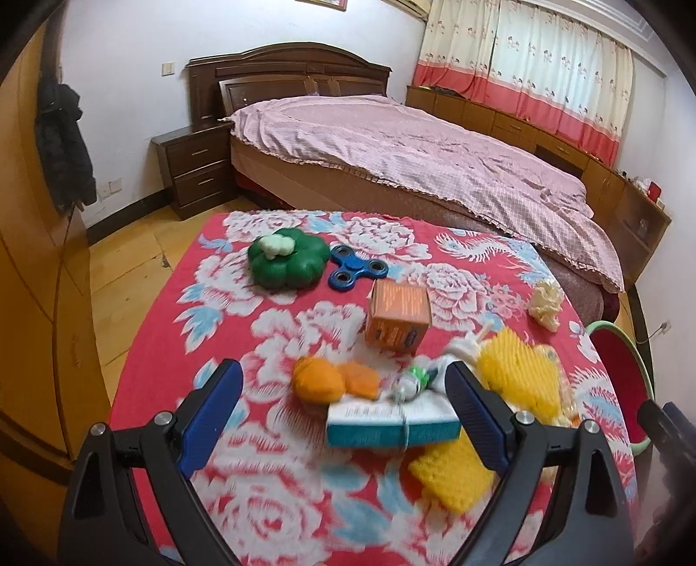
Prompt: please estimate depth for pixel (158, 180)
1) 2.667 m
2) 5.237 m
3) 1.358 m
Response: 3

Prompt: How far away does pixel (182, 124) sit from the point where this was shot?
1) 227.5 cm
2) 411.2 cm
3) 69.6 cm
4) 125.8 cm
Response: 4

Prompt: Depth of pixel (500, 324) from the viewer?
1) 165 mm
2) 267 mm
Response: 2

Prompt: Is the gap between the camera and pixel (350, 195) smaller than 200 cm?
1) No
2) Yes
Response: 2

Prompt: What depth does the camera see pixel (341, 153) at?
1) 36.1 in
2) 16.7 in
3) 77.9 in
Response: 1

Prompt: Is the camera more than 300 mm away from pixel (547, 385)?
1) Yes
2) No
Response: 2

